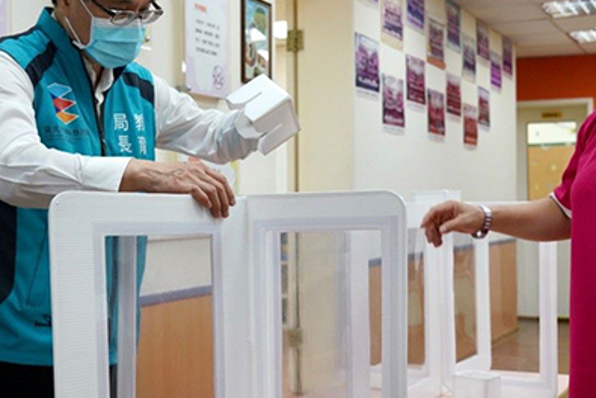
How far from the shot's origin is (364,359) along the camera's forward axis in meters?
1.66

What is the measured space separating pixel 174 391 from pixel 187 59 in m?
2.17

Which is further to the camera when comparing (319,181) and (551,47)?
(551,47)

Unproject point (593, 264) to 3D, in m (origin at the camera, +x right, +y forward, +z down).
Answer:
(0.51, 1.70, 0.11)

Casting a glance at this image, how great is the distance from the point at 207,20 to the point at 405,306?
239cm

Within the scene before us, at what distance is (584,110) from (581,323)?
331 inches

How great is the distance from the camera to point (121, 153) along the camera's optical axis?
1857mm

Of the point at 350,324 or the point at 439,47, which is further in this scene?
the point at 439,47

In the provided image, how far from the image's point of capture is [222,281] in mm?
1531

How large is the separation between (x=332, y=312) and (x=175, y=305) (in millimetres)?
323

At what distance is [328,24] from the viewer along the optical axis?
16.9 feet

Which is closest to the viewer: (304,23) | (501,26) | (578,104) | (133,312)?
(133,312)

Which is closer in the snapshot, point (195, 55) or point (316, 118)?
point (195, 55)

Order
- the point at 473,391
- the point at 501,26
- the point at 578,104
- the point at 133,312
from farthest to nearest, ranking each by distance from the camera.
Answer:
the point at 578,104, the point at 501,26, the point at 473,391, the point at 133,312

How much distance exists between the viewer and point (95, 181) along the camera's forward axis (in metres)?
1.52

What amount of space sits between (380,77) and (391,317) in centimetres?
413

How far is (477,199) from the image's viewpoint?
7.72m

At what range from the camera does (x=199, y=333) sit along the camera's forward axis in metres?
1.53

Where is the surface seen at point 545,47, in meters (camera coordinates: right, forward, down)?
(2.28, 9.17, -1.40)

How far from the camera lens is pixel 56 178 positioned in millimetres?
1524

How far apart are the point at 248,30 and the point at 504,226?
7.14ft

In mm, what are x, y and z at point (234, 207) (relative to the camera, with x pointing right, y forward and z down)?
(-102, 1568, 13)

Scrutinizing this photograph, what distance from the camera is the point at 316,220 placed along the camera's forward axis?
1560 millimetres
